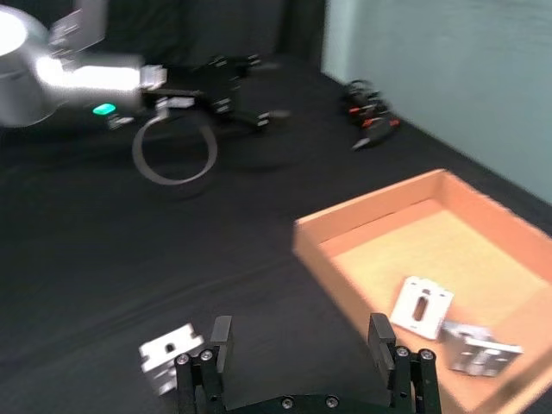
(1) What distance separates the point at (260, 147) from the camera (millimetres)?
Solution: 484 millimetres.
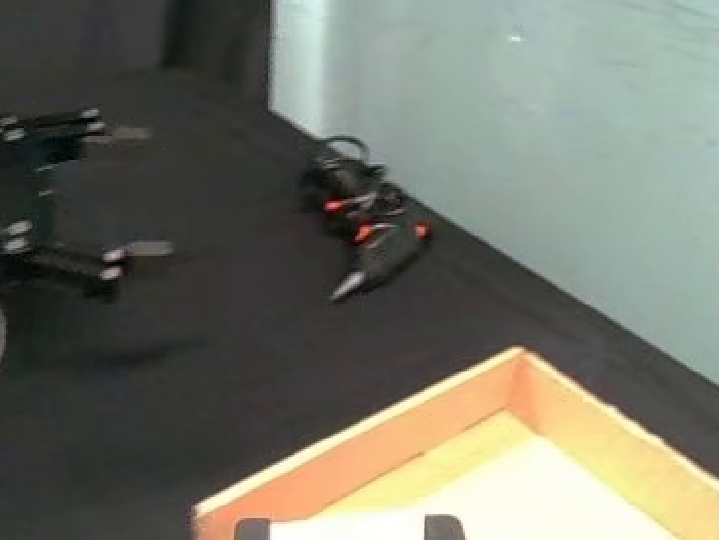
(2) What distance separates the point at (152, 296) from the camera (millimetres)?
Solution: 478 millimetres.
